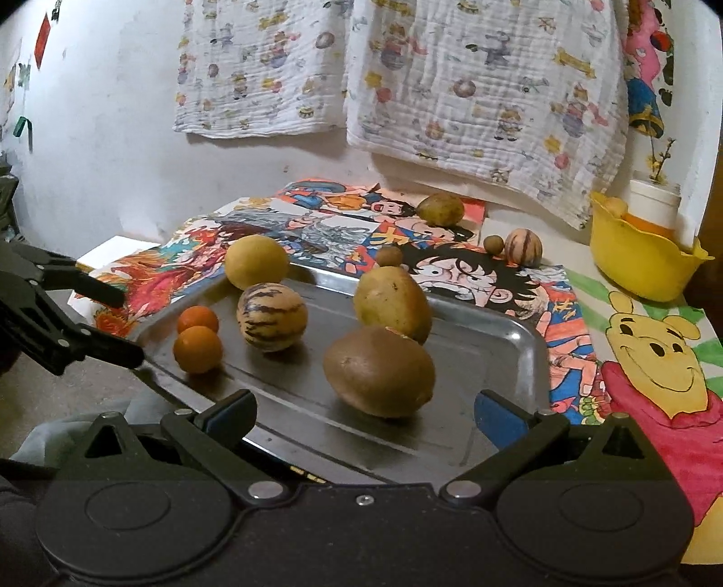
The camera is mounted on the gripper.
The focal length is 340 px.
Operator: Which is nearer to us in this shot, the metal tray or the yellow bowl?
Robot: Checking the metal tray against the yellow bowl, the one with less depth is the metal tray.
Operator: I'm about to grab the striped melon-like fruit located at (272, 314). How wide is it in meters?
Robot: The physical width of the striped melon-like fruit located at (272, 314) comes out to 0.048 m.
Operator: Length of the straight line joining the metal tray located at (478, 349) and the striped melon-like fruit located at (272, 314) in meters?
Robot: Measured in 3D, the distance from the metal tray located at (478, 349) to the striped melon-like fruit located at (272, 314) is 0.161 m.
